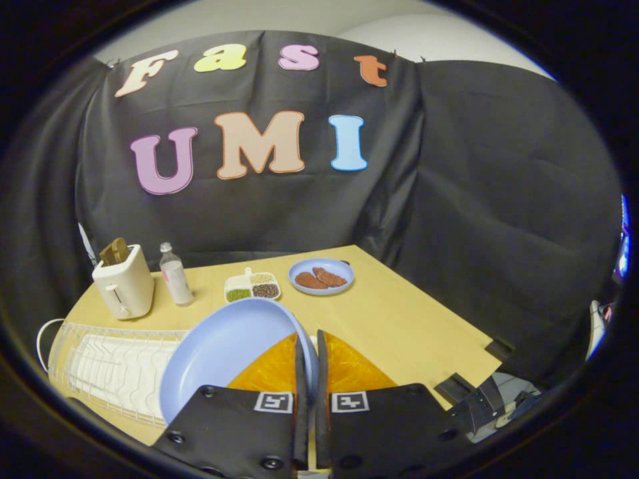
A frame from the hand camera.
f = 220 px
lens-to-spot at pixel [444, 241] distance ... 36 inches.
depth to the spot at pixel [383, 124] ... 35 inches.
spatial distance the spot at pixel [305, 95] to the spot at pixel [454, 175] ... 31 inches.
true distance the spot at pixel [383, 124] to the spot at pixel [444, 241] ... 28 inches.
the spot at pixel [396, 231] range from camera ... 42 inches.
